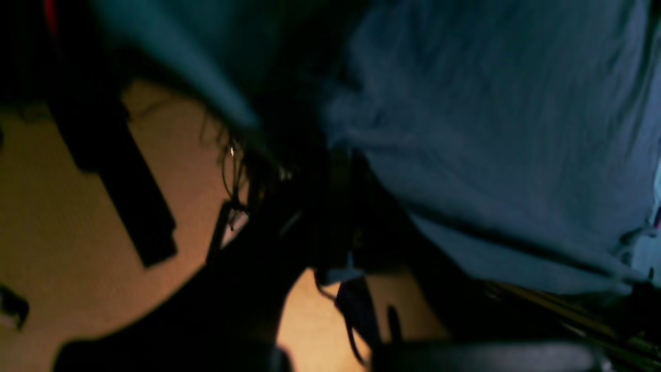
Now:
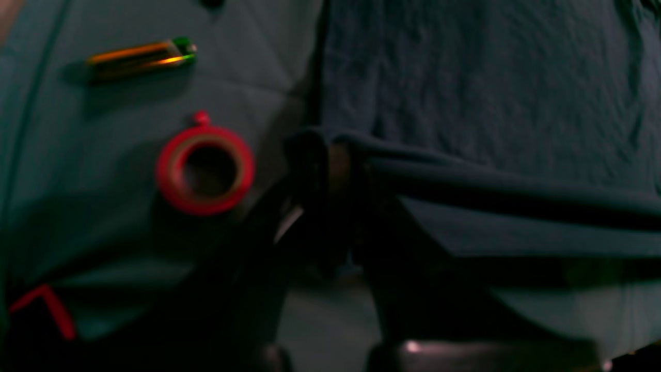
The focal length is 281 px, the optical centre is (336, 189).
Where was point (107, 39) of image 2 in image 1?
out of view
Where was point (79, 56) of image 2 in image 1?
out of view
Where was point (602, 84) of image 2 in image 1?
out of view
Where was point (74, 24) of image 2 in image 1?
out of view
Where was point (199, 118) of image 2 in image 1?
out of view
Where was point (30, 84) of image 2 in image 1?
out of view
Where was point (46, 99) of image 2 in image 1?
out of view
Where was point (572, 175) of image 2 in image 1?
[569, 46]
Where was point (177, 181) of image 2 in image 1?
out of view
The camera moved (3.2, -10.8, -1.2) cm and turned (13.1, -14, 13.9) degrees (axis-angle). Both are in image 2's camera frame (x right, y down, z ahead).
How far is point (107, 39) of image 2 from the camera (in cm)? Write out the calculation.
Match in image 1: out of view, so can't triangulate
Depth by eye ≈ 15.8 cm
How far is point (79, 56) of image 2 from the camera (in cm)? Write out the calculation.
Match in image 1: out of view, so can't triangulate
Depth by eye ≈ 15.3 cm
